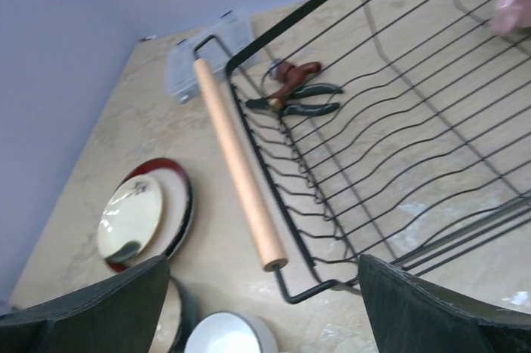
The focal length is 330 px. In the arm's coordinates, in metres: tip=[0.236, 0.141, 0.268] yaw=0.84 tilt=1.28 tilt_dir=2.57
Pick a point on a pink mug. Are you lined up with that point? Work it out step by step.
Pink mug: at (524, 10)
Where the gripper would land if lowered vertically: (311, 281)
Error right in the picture: about 0.225 m
Error up in the picture: about 0.297 m
Picture right, in the arm's axes = (cos(yaw), sin(yaw)) = (cos(0.84), sin(0.84)) = (0.667, 0.745)
Picture up, in the arm's axes = (-sin(yaw), cos(yaw)) = (-0.745, 0.667)
Move = error right * picture right + error up * picture up = 0.225 * (0.667, 0.745) + 0.297 * (-0.745, 0.667) = (-0.071, 0.366) m
Goal = tip + move = (0.236, 0.141) + (-0.071, 0.366) = (0.165, 0.507) m
Length of the move = sqrt((-0.071)^2 + 0.366^2) = 0.373 m
Lined up (within 0.02 m)? 0.373 >= 0.02, so no
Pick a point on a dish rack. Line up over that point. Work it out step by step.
Dish rack: at (407, 176)
Where the gripper would land if lowered vertically: (311, 281)
Error right in the picture: about 0.062 m
Error up in the picture: about 0.150 m
Picture right, in the arm's axes = (cos(yaw), sin(yaw)) = (cos(0.84), sin(0.84)) = (0.667, 0.745)
Picture up, in the arm's axes = (-sin(yaw), cos(yaw)) = (-0.745, 0.667)
Move = error right * picture right + error up * picture up = 0.062 * (0.667, 0.745) + 0.150 * (-0.745, 0.667) = (-0.070, 0.146) m
Goal = tip + move = (0.236, 0.141) + (-0.070, 0.146) = (0.166, 0.287) m
Length of the move = sqrt((-0.070)^2 + 0.146^2) = 0.162 m
Lined up already (within 0.02 m)? 0.162 >= 0.02, so no
